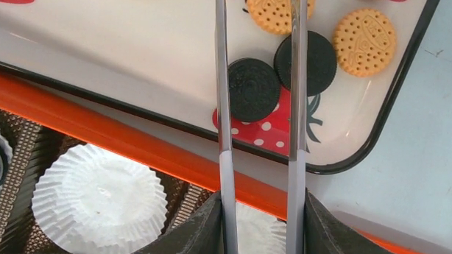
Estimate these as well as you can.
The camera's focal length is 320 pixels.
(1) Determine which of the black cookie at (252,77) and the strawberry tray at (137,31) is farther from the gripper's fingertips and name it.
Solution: the strawberry tray
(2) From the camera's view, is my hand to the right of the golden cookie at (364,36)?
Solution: no
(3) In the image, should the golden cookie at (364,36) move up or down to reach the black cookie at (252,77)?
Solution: down
